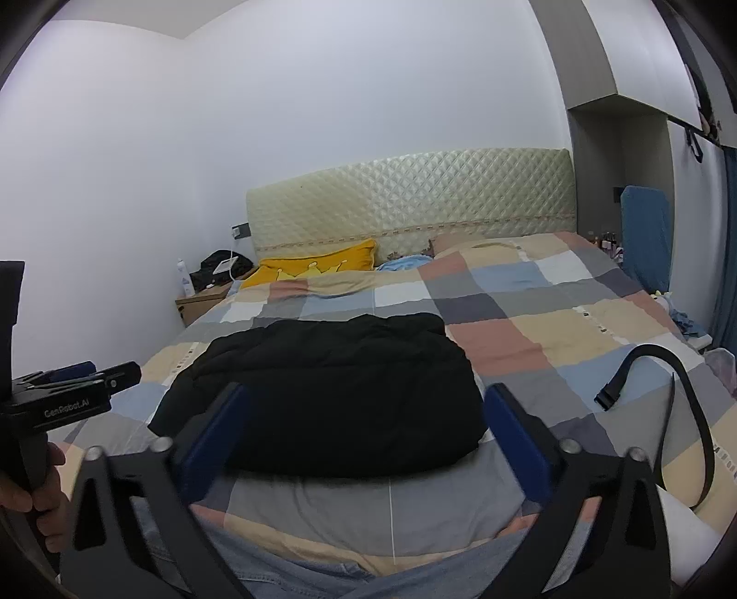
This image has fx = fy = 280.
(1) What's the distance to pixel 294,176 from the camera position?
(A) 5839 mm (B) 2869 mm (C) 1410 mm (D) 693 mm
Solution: C
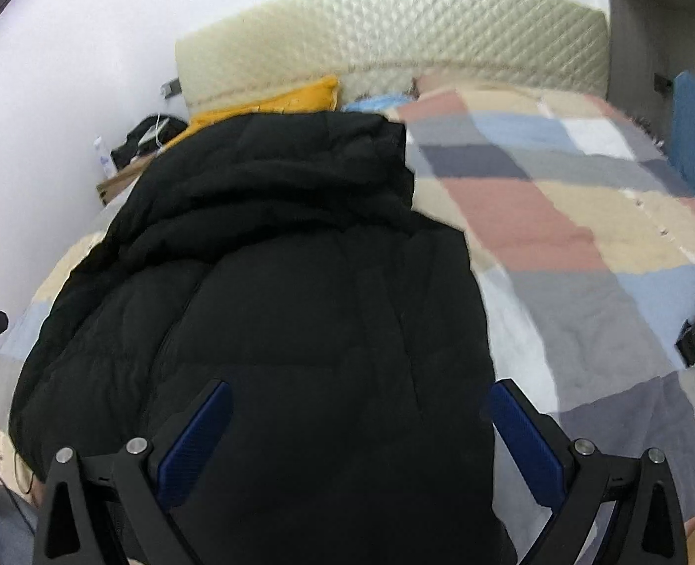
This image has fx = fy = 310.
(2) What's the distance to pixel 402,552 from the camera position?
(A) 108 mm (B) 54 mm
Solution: A
